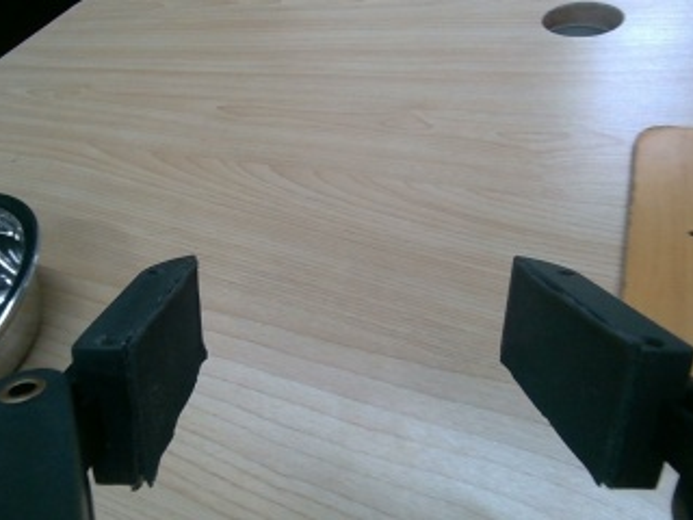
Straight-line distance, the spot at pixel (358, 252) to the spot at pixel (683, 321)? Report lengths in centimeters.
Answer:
About 13.1 cm.
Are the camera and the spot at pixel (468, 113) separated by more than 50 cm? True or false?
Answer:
False.
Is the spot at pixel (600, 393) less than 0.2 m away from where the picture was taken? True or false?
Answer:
True.
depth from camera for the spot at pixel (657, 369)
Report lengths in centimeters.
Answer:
About 6.9 cm.
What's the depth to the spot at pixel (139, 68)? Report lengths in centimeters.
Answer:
About 40.4 cm.
